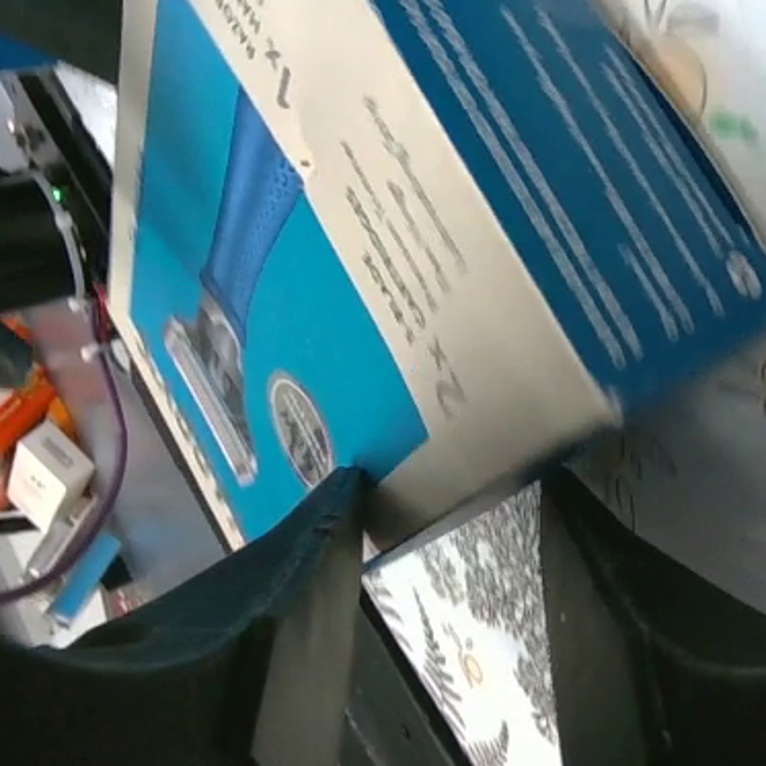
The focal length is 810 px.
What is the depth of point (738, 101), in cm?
10.1
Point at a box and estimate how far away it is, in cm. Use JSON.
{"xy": [52, 473], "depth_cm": 68.6}
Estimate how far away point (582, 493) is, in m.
0.126
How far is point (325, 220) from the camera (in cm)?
12.3
